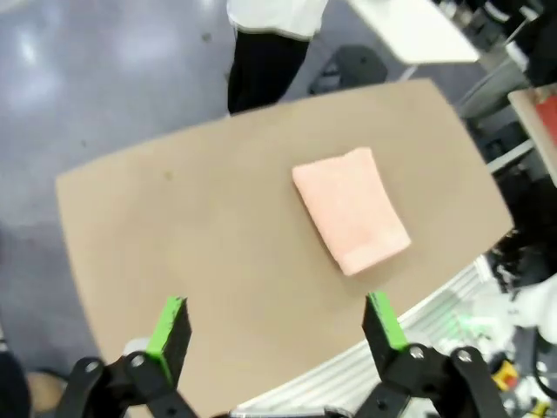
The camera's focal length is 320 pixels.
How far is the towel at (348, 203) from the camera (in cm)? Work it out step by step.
Physical size ≈ 24.6 cm
Edges: (329, 158), (375, 263)
Size in pixels = sqrt((375 - 329)^2 + (263 - 158)^2) = 115 px
Depth = focal length * physical size / size in pixels = 320 * 24.6 / 115 = 68.5 cm
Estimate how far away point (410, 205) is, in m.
0.767
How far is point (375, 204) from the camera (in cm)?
67.1
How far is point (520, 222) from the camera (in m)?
1.794
